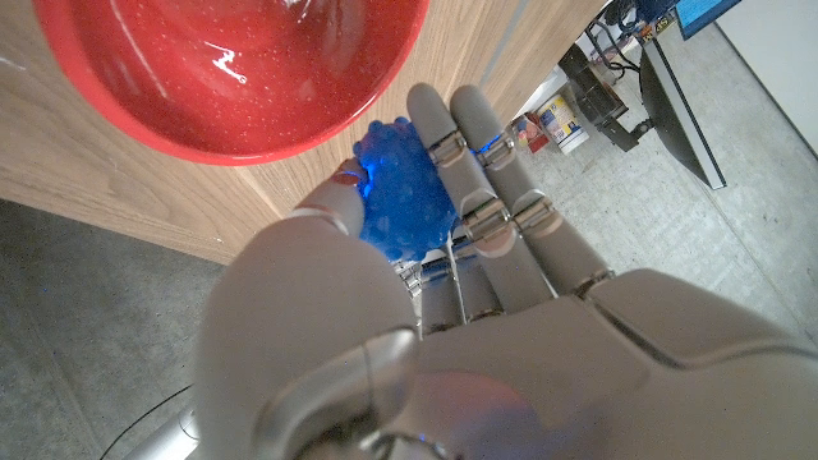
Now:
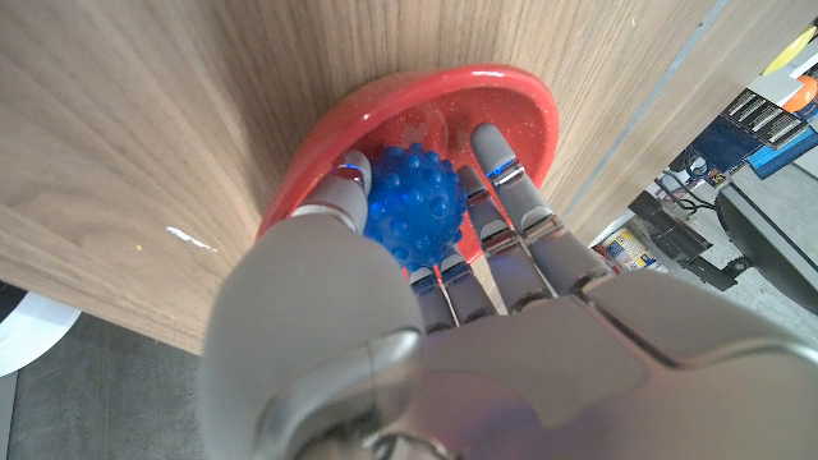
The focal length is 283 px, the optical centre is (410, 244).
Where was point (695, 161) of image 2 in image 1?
[629, 13]
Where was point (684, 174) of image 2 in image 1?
[616, 29]
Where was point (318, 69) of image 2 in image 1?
out of view
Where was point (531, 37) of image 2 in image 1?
out of view
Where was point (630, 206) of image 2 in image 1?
[562, 65]
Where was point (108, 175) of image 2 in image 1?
out of view
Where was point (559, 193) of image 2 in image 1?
[482, 36]
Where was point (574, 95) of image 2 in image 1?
out of view
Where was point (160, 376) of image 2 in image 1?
[83, 277]
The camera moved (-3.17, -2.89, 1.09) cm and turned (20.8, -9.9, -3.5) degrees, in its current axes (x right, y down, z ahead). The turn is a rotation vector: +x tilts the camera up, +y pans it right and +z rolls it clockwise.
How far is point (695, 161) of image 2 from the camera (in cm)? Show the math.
Same point in image 1: (629, 13)
Lens distortion: small, but non-square pixels can throw off triangulation
Depth ≈ 64.8 cm
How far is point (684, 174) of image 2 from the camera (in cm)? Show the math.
Same point in image 1: (616, 29)
Lens distortion: small, but non-square pixels can throw off triangulation
Depth ≈ 73.7 cm
